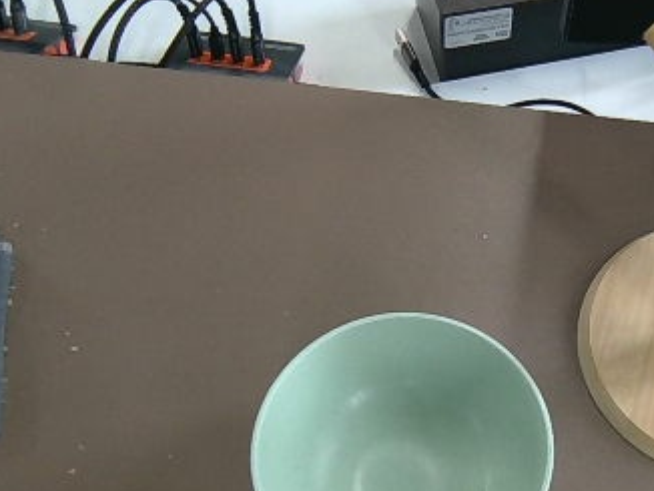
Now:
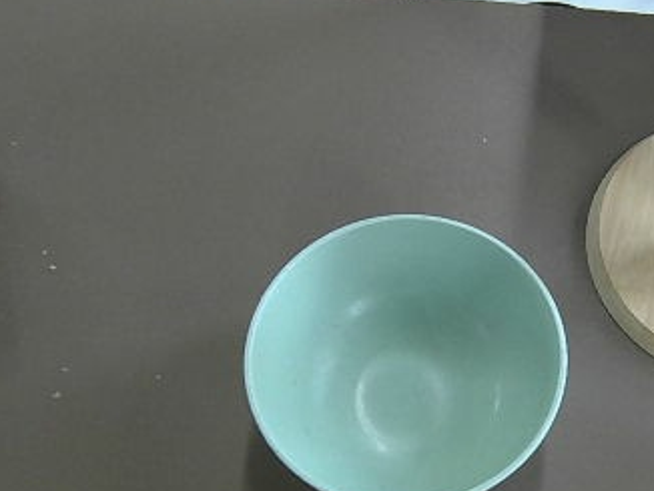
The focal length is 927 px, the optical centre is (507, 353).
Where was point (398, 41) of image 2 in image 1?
[406, 141]
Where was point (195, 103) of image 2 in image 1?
[214, 195]
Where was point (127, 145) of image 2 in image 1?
[149, 233]
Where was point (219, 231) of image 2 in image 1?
[232, 318]
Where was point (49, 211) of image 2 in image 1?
[73, 294]
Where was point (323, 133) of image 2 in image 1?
[334, 226]
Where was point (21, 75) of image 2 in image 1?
[52, 164]
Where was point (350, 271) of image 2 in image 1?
[353, 363]
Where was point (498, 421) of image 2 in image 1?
out of view
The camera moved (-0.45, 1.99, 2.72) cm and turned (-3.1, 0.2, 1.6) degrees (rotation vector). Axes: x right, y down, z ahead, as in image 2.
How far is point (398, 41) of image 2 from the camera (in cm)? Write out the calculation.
Same point in image 1: (406, 141)
Lens distortion: small
Without the rotation = (406, 141) rotated by (3.1, -0.2, -1.6) degrees = (395, 90)
Disparity in y = 90 - 41 = 49 px
Pixels from centre = 90 - 353 = -263 px
Depth = (focal length * move down - pixels from centre * move ahead) / disparity = (927 * 1.99 - (-263) * 2.72) / 49 = (1844.73 - (-715.36)) / 49 = 2560.09 / 49 = 52.2 cm
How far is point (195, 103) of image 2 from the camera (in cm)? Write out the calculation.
Same point in image 1: (214, 195)
Lens distortion: small
Without the rotation = (214, 195) rotated by (3.1, -0.2, -1.6) degrees = (202, 151)
Disparity in y = 151 - 103 = 48 px
Pixels from centre = 151 - 353 = -202 px
Depth = (focal length * move down - pixels from centre * move ahead) / disparity = (927 * 1.99 - (-202) * 2.72) / 48 = (1844.73 - (-549.44)) / 48 = 2394.17 / 48 = 49.9 cm
